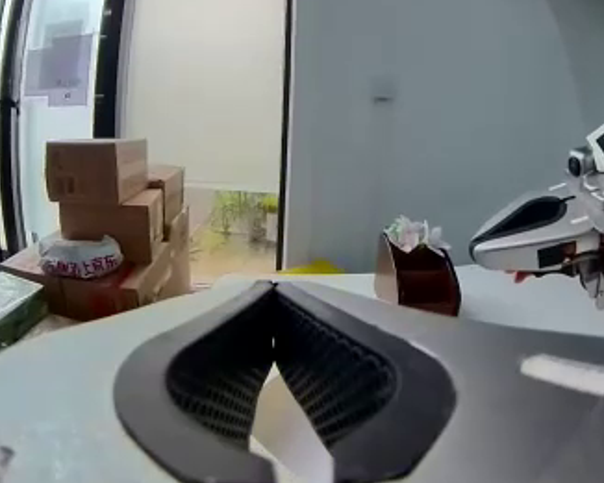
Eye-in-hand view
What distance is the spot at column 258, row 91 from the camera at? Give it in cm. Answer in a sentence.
The estimated depth of the spot at column 258, row 91 from the camera is 120.0 cm.
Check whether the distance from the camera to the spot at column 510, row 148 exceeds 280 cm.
No.
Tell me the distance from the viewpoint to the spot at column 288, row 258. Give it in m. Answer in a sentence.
The spot at column 288, row 258 appears at a camera distance of 1.205 m.
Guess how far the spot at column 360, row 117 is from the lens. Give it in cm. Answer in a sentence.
The camera is separated from the spot at column 360, row 117 by 102.6 cm.
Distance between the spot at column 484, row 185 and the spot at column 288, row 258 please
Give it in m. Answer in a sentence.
distance from the spot at column 484, row 185 to the spot at column 288, row 258 is roughly 0.947 m
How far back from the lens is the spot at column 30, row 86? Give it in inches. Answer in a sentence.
The range from the camera to the spot at column 30, row 86 is 39.8 in.
